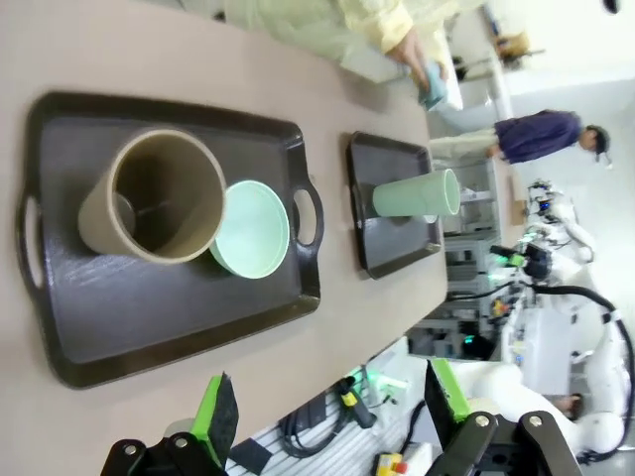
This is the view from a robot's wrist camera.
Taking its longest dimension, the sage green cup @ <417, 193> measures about 18.0cm.
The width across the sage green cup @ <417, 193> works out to 7.6cm.
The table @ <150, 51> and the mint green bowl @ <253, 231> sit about 25.8cm from each other.
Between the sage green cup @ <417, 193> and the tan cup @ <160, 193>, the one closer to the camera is the tan cup.
